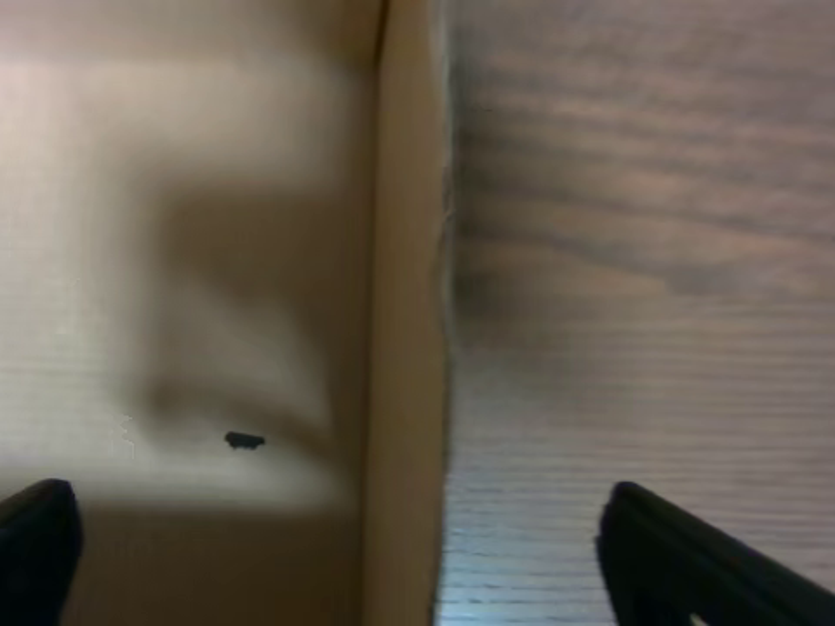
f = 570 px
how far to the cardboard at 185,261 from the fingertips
11 centimetres from the fingertips.
